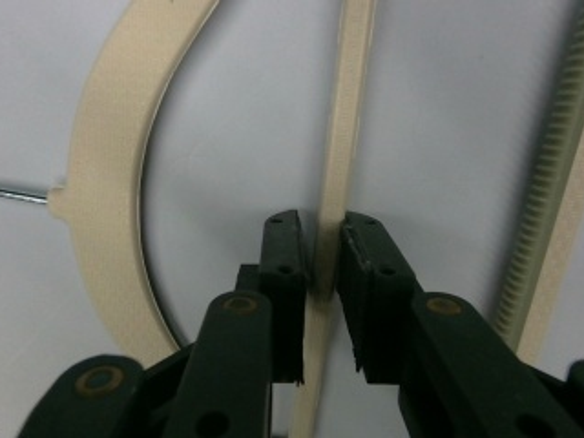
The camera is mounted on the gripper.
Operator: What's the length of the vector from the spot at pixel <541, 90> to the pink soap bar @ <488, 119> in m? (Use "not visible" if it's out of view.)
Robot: not visible
